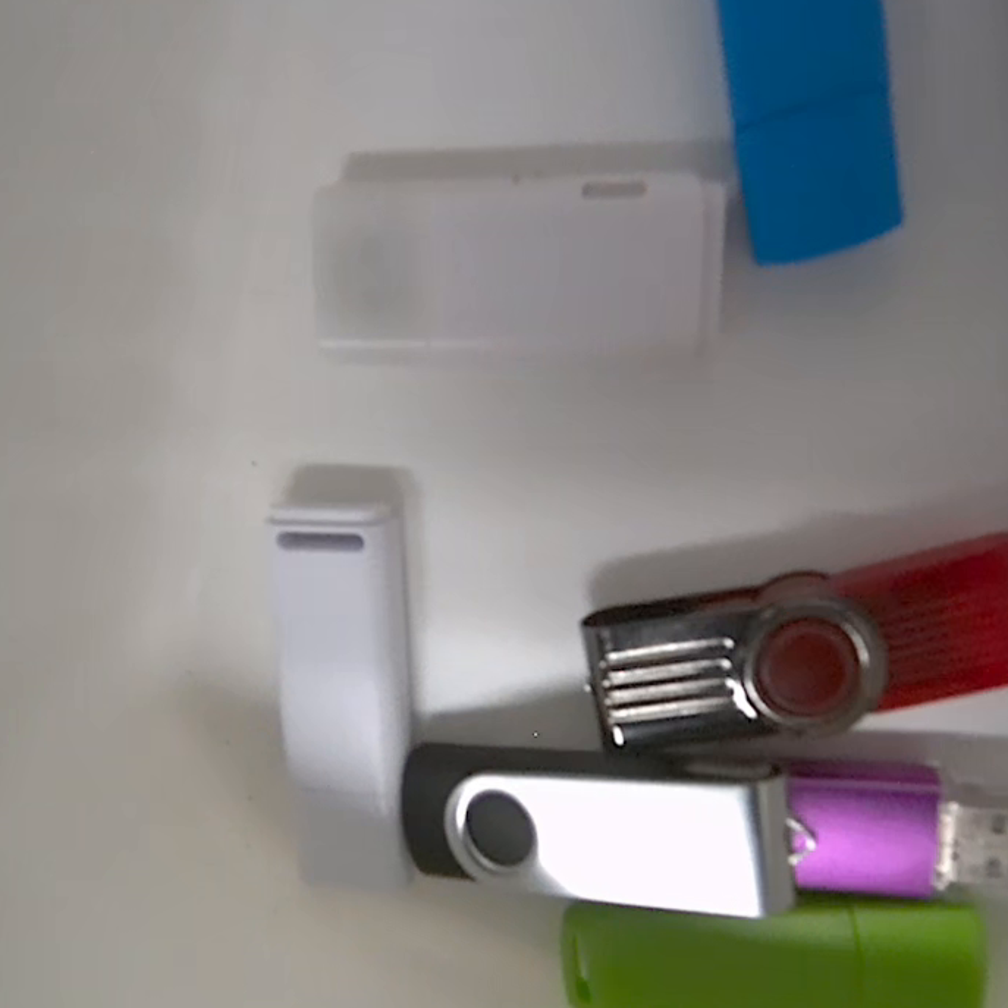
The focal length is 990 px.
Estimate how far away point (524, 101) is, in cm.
12.0
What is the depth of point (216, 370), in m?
0.138
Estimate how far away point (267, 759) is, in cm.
15.4
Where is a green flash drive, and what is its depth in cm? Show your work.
Location: (854, 964)
Edges: (564, 966), (985, 966)
Size in pixels = 985 - 564 = 421 px
Physical size ~ 5.7 cm
Distance = focal length * physical size / size in pixels = 990 * 5.7 / 421 = 13.4 cm
